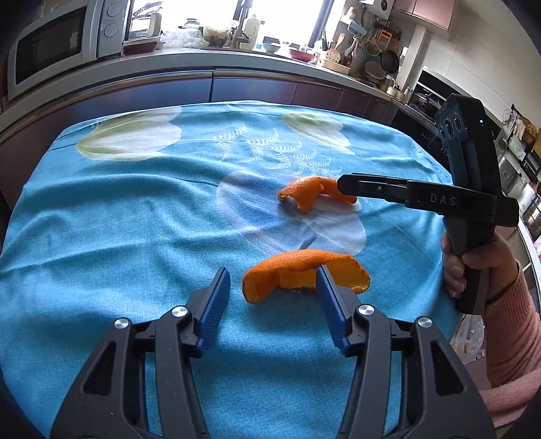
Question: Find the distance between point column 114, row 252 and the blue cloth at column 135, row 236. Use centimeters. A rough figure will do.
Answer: around 2 cm

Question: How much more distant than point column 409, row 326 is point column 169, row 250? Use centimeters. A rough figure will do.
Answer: around 6 cm

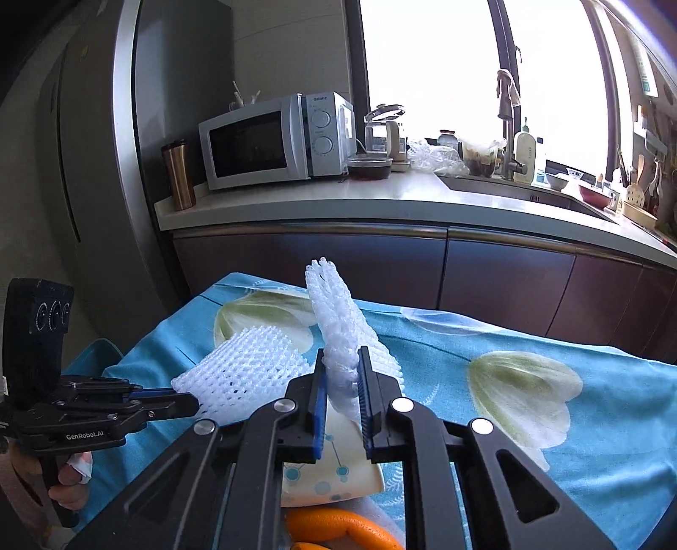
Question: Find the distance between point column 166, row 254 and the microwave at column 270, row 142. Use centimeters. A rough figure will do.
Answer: around 46 cm

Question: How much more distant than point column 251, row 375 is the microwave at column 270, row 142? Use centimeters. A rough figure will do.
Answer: around 44 cm

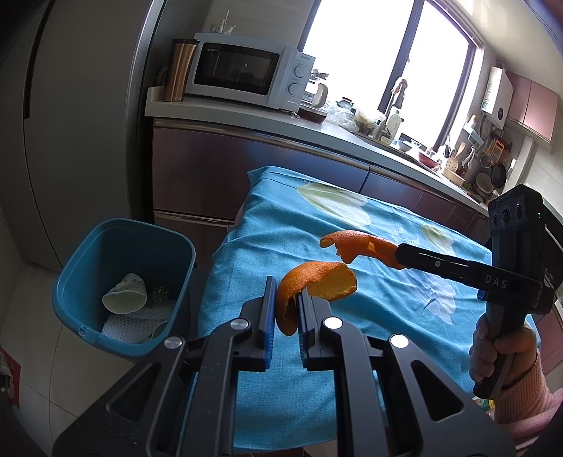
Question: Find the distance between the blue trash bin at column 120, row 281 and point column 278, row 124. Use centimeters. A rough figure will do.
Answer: around 57 cm

